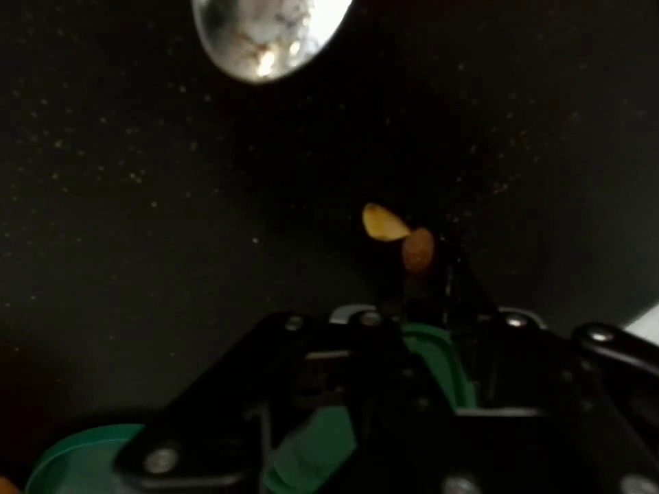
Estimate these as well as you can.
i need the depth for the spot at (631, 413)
around 88 mm

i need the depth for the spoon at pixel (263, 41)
around 103 mm

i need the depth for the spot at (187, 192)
around 143 mm

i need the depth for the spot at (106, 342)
around 170 mm

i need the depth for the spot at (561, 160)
around 148 mm

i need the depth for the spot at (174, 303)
around 164 mm

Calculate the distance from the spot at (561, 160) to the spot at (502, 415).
around 85 mm

